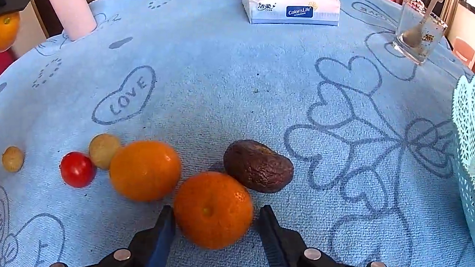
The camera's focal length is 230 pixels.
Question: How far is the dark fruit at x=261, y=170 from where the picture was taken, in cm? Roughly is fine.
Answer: 11 cm.

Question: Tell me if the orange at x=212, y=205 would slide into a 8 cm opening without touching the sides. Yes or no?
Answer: Yes.

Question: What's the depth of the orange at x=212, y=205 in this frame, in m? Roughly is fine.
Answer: 0.10 m.

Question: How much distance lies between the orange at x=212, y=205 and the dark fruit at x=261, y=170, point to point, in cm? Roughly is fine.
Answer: 3 cm.

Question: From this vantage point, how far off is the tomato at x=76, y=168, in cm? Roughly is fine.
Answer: 14 cm.

